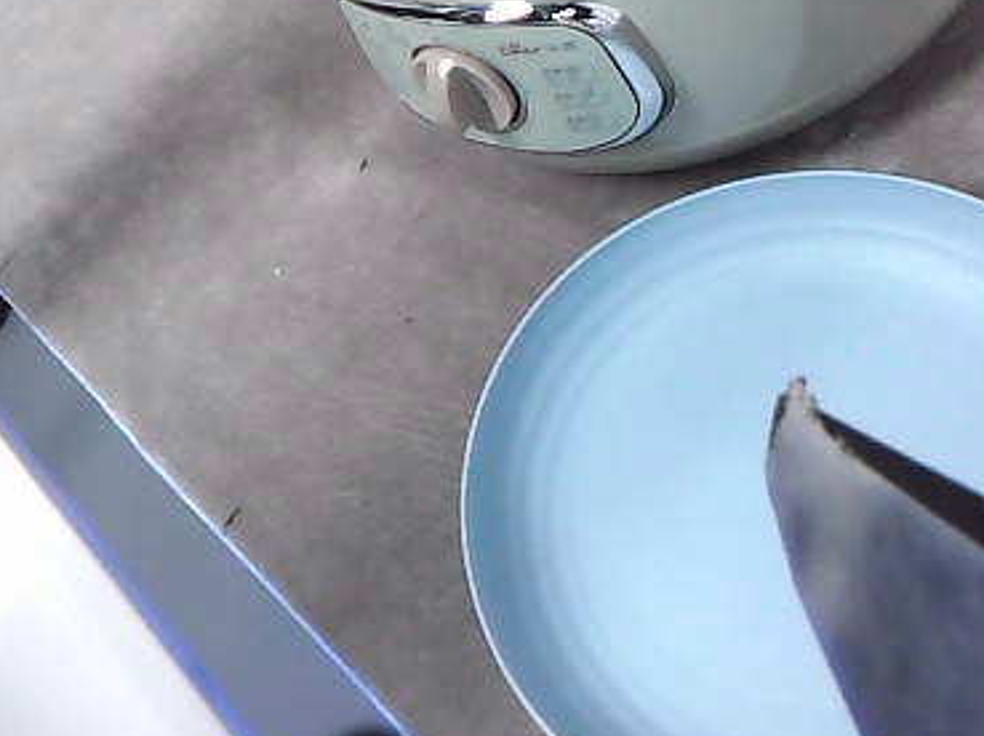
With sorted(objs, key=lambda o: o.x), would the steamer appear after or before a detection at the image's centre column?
After.
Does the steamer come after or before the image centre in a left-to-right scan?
After.
